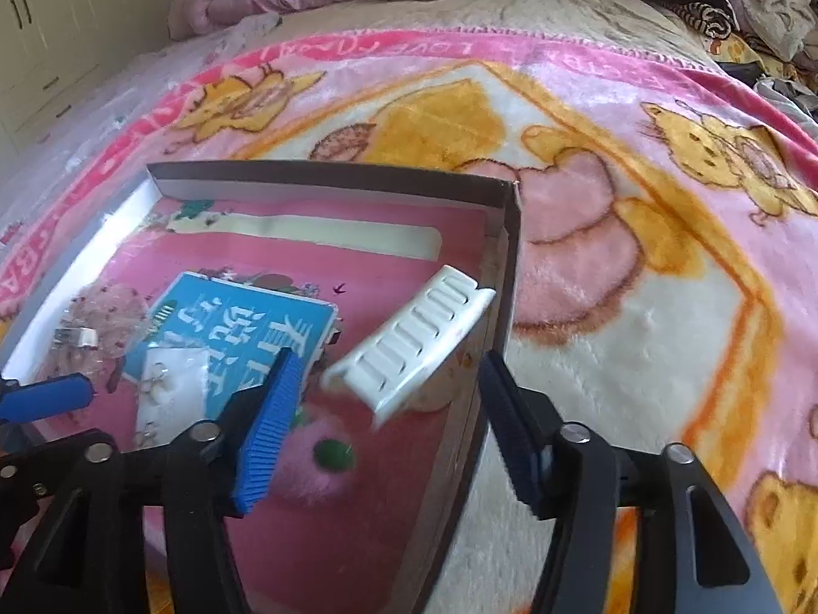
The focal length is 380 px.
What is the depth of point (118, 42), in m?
1.702
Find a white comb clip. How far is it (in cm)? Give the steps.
Location: (397, 358)
Endpoints: (390, 318), (435, 370)
Span in the image = √((435 − 390)² + (370 − 318)²) = 69 px
Physical span ≈ 2.6 cm
Depth = focal length × physical span ÷ span in the image = 380 × 2.6 ÷ 69 = 14.3 cm
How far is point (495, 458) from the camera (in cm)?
13.8
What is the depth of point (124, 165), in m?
0.387
